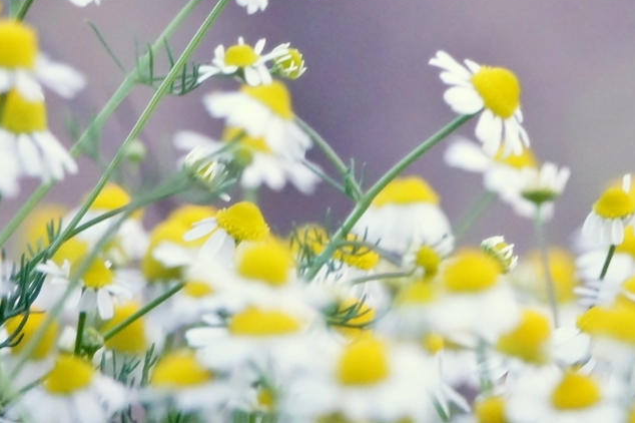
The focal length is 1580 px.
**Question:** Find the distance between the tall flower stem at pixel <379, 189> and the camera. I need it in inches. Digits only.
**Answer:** 8.1

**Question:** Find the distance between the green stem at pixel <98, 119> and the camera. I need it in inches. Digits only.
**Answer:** 7.9

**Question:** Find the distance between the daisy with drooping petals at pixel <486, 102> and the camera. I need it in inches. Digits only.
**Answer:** 8.5

